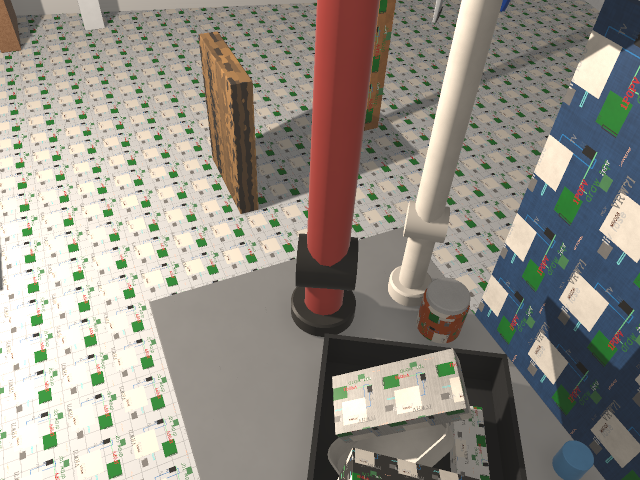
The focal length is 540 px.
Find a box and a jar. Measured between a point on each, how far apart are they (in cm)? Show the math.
Box: at (400, 397), depth ≈ 76.7 cm
Jar: at (443, 310), depth ≈ 91.6 cm
Gap across the image ≈ 14.1 cm
Depth gap = 91.6 − 76.7 = 14.9 cm
Straight-line distance = √(gap across the image² + depth gap²) = √(14.1² + 14.9²) = 20.5 cm
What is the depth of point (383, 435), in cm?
78.4
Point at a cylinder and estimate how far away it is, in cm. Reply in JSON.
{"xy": [573, 460], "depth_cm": 79.3}
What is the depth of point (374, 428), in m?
0.763
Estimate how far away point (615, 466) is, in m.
1.298
